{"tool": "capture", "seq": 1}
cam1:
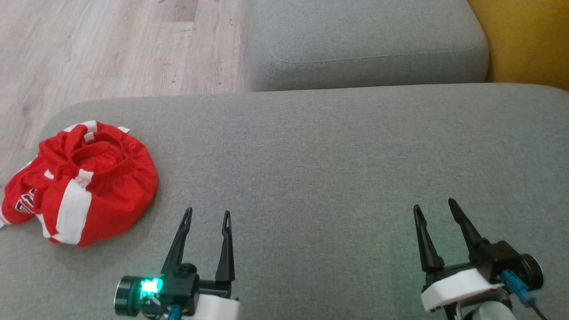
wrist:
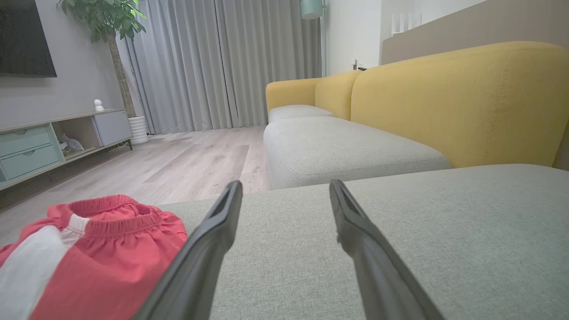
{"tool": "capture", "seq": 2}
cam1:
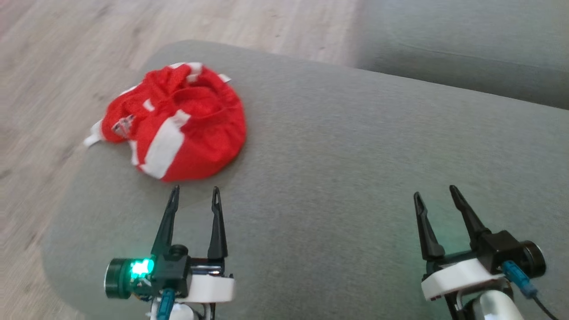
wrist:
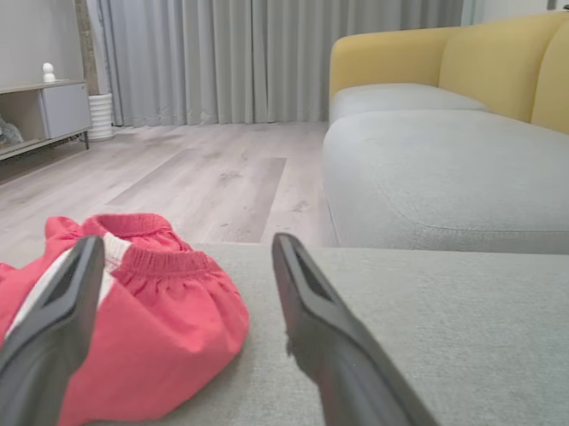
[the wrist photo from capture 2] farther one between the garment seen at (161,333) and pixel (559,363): pixel (559,363)
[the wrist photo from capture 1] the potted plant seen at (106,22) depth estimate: 241 cm
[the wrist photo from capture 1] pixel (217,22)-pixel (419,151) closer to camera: pixel (419,151)
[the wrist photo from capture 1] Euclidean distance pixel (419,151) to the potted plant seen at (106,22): 347 cm
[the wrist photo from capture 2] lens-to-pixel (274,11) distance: 349 cm
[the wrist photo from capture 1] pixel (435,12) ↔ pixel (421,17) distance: 14 cm
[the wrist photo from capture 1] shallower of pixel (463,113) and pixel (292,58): pixel (463,113)
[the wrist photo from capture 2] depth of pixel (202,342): 24 cm
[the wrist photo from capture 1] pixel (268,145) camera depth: 122 cm
